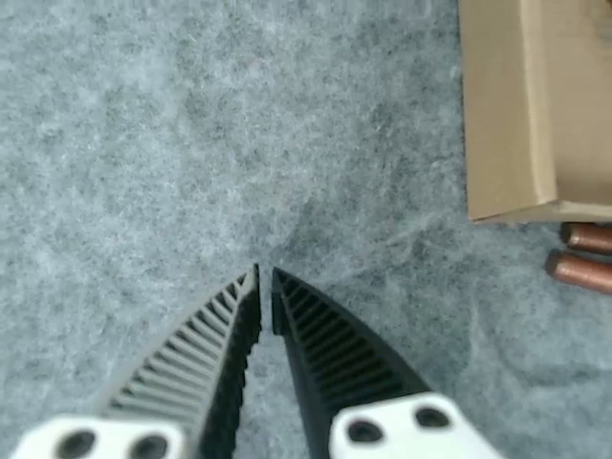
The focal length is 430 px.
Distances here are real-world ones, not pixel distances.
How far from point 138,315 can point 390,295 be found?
0.086 meters

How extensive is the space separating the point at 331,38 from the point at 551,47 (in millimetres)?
81

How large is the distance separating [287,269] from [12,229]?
9.3 centimetres

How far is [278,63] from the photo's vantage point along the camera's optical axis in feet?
0.508

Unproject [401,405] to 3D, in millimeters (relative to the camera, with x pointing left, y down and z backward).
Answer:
(-17, 30, -74)

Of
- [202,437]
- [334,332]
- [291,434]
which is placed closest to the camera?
[202,437]

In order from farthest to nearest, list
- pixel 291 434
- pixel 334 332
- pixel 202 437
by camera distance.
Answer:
1. pixel 291 434
2. pixel 334 332
3. pixel 202 437

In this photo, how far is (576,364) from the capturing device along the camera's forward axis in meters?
0.153

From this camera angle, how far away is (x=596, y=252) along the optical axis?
0.502 ft

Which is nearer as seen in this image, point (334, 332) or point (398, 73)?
point (334, 332)

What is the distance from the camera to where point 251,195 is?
0.150 m

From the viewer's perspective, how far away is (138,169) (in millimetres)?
149

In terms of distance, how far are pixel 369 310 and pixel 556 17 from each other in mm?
129

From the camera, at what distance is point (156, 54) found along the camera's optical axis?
6.00 inches

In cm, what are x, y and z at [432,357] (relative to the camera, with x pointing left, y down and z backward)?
(-4.4, 4.4, -15.0)

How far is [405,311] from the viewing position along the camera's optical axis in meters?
0.150

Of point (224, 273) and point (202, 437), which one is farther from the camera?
point (224, 273)

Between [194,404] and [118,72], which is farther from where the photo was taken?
[118,72]

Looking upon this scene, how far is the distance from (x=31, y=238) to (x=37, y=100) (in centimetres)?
4.7

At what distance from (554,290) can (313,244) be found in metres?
0.088

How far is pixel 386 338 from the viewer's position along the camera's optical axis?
149 mm

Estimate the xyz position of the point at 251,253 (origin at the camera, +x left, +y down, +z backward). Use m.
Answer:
(0.018, 0.008, -0.149)

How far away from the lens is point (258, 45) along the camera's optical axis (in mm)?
155
